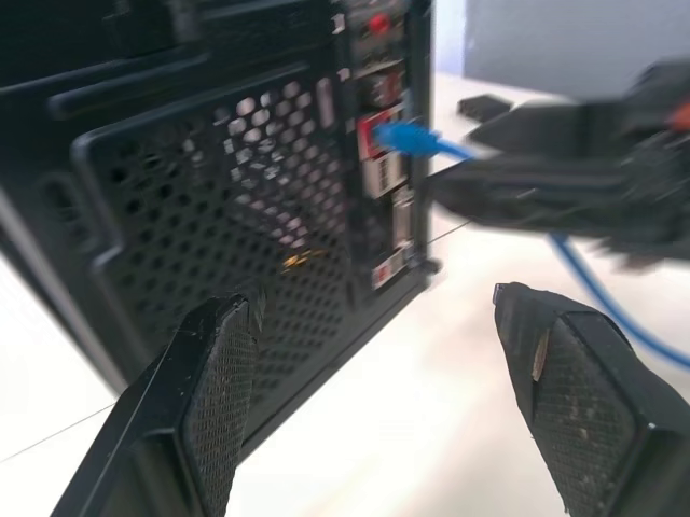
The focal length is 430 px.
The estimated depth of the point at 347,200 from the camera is 20 cm.
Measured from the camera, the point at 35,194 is 11 cm away.
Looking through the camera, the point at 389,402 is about 23 cm away.
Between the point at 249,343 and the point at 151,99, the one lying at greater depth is the point at 151,99.
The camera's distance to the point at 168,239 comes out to 14 cm.
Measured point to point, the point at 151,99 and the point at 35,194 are 4 cm apart.
